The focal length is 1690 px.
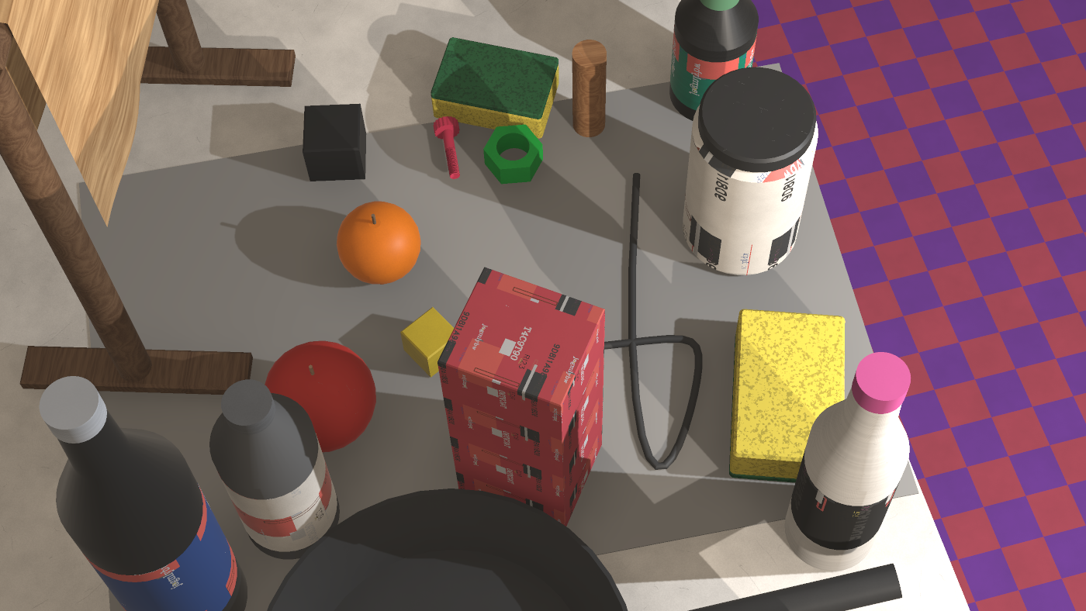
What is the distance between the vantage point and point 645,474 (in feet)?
3.783

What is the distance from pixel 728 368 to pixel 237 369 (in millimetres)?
345

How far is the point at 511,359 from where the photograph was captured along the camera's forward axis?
97.6cm

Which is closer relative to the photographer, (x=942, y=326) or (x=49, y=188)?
(x=49, y=188)

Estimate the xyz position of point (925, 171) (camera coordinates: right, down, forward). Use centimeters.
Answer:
(46.9, -16.4, 207.2)

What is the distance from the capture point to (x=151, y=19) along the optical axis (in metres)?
1.133

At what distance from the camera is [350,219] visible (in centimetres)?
119.7

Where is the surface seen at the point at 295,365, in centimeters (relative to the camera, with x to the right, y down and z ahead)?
(-16.5, 4.0, 112.2)

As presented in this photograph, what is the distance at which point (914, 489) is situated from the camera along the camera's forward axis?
1143 mm

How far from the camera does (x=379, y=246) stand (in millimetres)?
1185

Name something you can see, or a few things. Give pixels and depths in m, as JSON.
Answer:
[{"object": "bottle", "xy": [273, 470], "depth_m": 1.015}]

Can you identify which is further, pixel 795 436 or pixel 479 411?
pixel 795 436

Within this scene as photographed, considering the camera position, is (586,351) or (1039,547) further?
(1039,547)

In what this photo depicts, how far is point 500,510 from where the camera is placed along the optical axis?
3.617ft

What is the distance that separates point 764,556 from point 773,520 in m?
0.026

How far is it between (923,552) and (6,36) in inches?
26.00

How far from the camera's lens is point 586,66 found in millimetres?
1210

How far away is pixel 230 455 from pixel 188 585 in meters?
0.081
